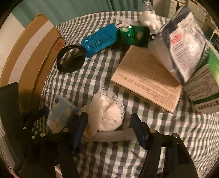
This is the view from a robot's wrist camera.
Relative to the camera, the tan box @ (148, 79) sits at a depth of 101 mm.
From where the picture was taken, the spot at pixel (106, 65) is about 149 mm away.
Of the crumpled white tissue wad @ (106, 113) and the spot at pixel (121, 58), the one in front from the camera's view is the crumpled white tissue wad @ (106, 113).
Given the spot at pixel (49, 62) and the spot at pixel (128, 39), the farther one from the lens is the spot at pixel (49, 62).
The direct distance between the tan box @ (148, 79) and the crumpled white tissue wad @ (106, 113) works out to 70 mm.
